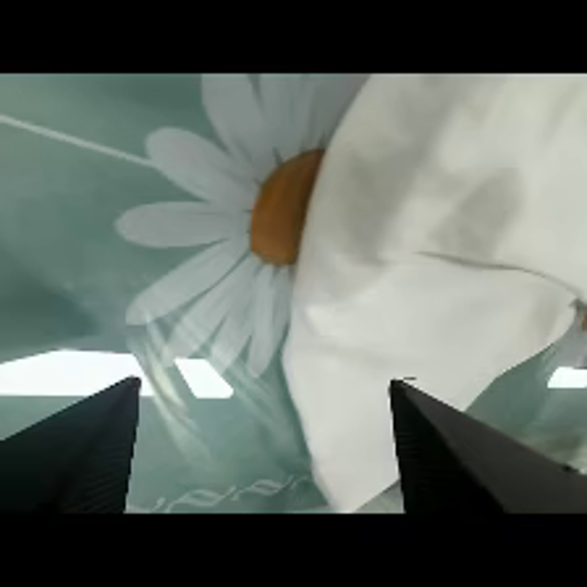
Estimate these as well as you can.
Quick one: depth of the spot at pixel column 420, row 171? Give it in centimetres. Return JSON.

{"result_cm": 22.6}

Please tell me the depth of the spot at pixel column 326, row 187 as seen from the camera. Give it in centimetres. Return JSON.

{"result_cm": 19.9}

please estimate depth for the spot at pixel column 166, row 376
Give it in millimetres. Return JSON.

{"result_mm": 196}

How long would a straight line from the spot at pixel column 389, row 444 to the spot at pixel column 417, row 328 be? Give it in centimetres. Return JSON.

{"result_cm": 7.1}

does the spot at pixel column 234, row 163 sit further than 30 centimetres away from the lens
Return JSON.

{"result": false}

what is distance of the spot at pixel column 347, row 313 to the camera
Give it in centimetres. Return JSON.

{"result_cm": 23.6}

